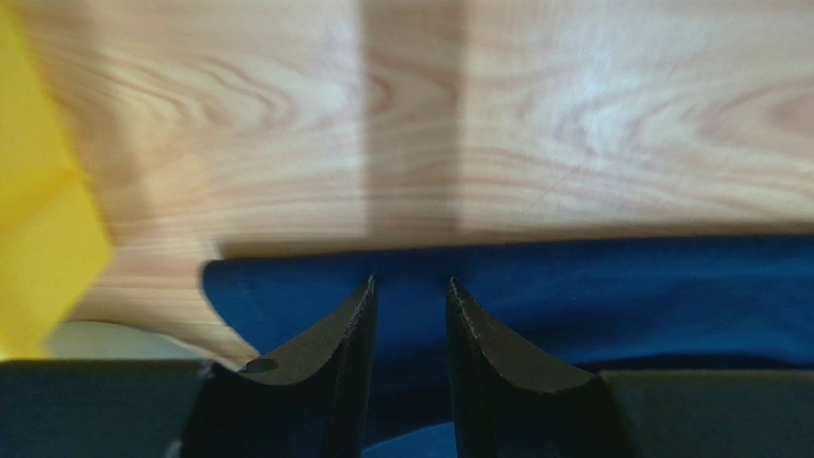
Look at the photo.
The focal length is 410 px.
**When the navy cloth near (x=662, y=303) is dragged toward the photo's centre, which side of it leads, left or right?**
Left.

**Suppose the planner mirrors the frame horizontally. Which side, right or left, holds the navy cloth near (x=662, y=303)?**
Left.

